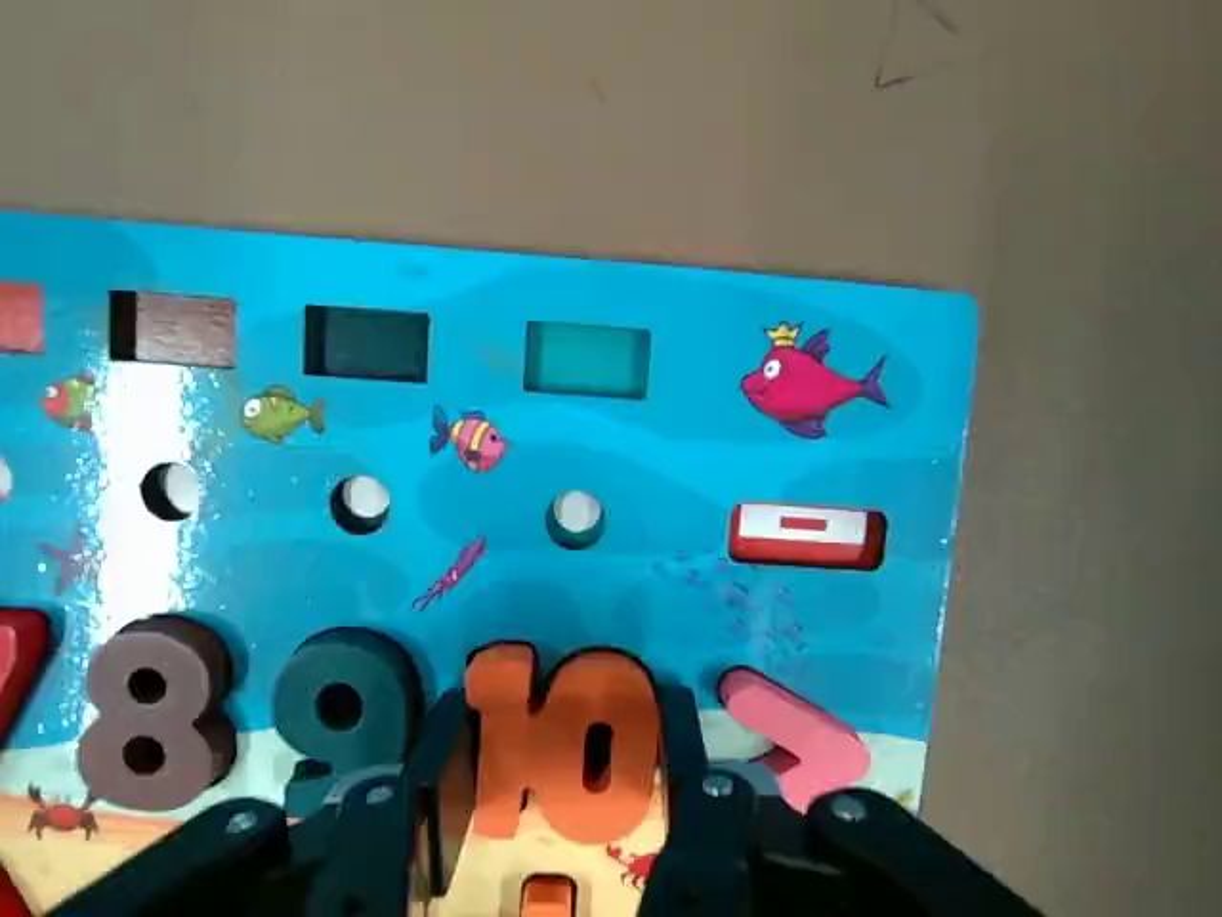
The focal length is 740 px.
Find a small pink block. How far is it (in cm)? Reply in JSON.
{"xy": [23, 333], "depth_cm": 14.8}
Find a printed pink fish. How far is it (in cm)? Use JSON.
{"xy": [478, 440], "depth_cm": 15.4}
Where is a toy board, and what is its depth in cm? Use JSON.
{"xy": [277, 440], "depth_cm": 15.2}
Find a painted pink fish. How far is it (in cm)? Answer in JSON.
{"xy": [795, 390], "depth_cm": 15.5}
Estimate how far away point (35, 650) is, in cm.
15.1
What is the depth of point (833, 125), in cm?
15.3
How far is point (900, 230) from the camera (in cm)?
15.5
